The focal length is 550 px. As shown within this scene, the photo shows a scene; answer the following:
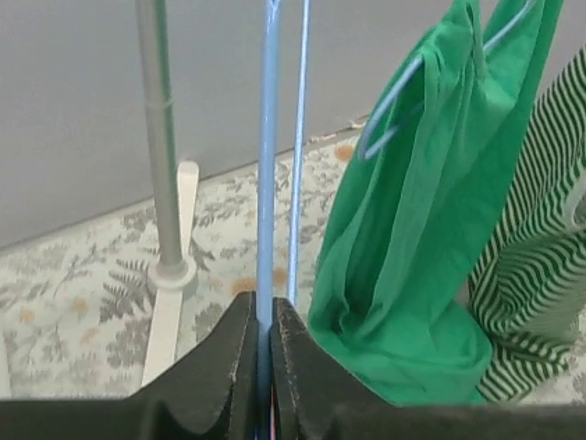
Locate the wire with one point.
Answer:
(267,153)

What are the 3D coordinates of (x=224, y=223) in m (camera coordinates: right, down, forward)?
(-0.090, 0.005, 0.713)

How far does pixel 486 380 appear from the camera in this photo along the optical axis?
566 millimetres

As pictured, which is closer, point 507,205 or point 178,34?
point 507,205

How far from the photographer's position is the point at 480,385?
568 millimetres

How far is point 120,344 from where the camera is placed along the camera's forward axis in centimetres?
57.9

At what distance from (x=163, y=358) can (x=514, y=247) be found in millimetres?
365

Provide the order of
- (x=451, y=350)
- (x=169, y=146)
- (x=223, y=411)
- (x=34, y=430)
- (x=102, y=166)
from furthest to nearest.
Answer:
(x=102, y=166) > (x=451, y=350) > (x=169, y=146) > (x=223, y=411) > (x=34, y=430)

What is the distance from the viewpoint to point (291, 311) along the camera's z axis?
127 millimetres

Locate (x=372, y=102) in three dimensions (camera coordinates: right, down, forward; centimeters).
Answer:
(12.6, -18.7, 88.5)

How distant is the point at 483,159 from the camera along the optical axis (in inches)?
19.96

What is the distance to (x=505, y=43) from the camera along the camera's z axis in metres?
0.441

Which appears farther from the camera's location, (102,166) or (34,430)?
(102,166)

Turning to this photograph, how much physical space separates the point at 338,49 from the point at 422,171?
466 millimetres

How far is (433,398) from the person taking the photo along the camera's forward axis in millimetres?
495

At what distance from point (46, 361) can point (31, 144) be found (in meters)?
0.244

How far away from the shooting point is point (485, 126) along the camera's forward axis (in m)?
0.432

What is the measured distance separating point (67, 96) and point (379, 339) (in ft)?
1.383
